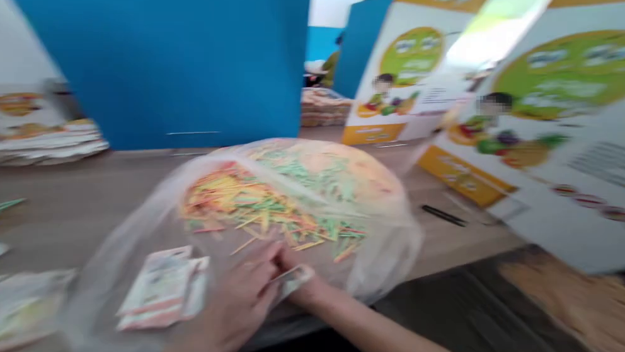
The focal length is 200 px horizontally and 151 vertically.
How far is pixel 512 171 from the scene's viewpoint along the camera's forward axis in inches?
19.40

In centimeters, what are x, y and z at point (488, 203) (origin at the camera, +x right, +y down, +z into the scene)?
(46.3, 9.6, 56.4)

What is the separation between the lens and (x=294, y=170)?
489mm

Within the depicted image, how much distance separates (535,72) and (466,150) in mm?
244

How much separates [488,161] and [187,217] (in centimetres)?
74.2

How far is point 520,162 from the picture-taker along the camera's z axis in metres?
0.477

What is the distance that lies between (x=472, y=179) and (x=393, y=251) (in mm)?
390

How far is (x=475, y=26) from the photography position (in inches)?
49.24

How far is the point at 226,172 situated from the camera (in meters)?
0.480

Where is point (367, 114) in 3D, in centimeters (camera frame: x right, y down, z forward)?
(18.6, -28.6, 68.0)

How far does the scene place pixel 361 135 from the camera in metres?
0.764

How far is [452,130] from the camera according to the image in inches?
23.54

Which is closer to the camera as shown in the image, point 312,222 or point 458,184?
point 312,222

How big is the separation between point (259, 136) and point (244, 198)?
0.319m

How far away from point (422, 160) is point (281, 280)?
2.097ft

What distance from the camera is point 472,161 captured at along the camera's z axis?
0.561m

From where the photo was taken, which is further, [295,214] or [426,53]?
[426,53]

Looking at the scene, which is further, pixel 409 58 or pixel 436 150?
pixel 436 150

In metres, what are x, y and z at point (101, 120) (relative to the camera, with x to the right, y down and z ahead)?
(-0.687, -0.238, 0.575)

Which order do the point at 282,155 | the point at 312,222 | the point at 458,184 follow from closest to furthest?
the point at 312,222, the point at 282,155, the point at 458,184

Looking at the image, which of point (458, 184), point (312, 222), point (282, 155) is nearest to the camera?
point (312, 222)

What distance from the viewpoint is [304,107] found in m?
0.801

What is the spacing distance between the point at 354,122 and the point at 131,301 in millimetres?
767
